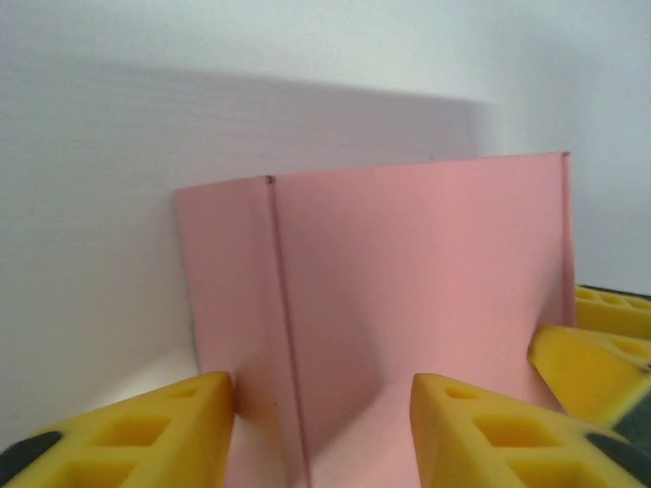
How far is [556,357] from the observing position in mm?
153

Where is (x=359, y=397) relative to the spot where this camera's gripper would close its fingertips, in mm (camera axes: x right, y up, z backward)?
(7, -3, -4)

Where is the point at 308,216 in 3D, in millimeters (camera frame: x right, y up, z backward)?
(-3, 6, -84)

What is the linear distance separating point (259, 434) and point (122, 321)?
0.146 ft

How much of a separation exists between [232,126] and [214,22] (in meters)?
0.03

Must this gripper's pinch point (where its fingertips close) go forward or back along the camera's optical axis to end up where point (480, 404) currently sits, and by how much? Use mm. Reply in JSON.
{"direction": "back", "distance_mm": 19}

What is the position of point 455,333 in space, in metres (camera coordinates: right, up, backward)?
(0.042, -0.028, -0.126)

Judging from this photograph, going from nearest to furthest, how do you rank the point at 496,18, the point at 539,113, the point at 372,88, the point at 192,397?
the point at 192,397, the point at 372,88, the point at 496,18, the point at 539,113

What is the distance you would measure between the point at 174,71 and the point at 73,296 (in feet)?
0.20

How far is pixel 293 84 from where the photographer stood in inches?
5.09

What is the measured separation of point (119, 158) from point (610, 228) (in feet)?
1.36

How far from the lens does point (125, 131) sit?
9.8 cm

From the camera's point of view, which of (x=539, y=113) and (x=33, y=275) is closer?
(x=33, y=275)

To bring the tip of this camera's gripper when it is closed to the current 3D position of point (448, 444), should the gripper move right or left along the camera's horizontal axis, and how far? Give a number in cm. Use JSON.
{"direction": "right", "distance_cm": 2.0}

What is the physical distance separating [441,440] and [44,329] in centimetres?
8.8

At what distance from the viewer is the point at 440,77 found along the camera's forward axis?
0.18 m

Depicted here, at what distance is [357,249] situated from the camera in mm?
95

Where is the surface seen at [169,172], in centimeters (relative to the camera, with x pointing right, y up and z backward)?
(-4.0, 1.9, -10.5)

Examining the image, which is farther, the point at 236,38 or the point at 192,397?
the point at 236,38

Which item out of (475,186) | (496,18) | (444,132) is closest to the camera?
(475,186)

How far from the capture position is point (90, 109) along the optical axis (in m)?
0.09

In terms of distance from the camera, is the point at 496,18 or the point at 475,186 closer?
the point at 475,186

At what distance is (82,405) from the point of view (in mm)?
95

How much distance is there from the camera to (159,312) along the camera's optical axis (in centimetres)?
10.6

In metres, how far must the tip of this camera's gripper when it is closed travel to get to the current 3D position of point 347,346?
0.01

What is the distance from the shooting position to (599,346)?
142 millimetres

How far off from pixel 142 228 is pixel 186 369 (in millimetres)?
41
